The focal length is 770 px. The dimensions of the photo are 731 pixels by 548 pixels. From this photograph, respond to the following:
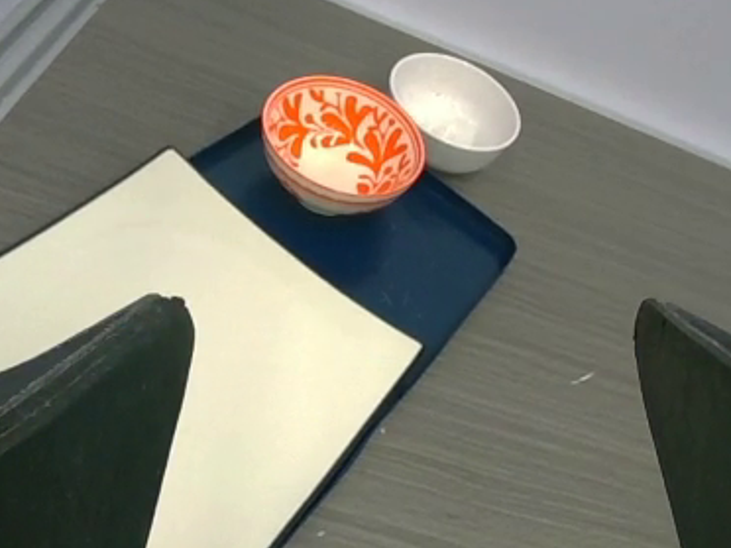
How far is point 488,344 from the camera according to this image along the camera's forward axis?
52.3 centimetres

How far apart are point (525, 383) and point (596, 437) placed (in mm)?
58

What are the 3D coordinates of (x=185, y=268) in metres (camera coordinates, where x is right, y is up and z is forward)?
(-0.106, 0.004, 0.471)

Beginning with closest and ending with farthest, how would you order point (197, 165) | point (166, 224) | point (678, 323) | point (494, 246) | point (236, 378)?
point (678, 323), point (236, 378), point (166, 224), point (197, 165), point (494, 246)

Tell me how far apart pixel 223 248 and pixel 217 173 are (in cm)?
7.5

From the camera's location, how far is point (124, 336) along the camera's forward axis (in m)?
0.124

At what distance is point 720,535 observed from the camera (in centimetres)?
10.9

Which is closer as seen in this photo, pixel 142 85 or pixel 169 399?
pixel 169 399

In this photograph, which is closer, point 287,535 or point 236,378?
point 287,535

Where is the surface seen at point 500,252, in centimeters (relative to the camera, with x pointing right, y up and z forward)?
(10.1, 1.6, 57.2)

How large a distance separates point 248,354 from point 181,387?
301 mm

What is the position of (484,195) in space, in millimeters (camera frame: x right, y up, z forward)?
(95, 63, 610)

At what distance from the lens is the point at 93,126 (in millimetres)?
530

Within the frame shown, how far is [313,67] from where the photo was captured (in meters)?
0.640

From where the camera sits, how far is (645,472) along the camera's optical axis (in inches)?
19.68

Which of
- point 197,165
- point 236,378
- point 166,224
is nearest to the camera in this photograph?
point 236,378

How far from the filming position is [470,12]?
2.377ft

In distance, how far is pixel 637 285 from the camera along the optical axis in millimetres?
606

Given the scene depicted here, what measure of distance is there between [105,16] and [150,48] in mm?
45

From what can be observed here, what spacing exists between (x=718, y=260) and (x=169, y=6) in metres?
0.514

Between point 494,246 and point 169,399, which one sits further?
point 494,246

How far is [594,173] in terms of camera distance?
0.676m

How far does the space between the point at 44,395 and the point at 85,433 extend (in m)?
0.011
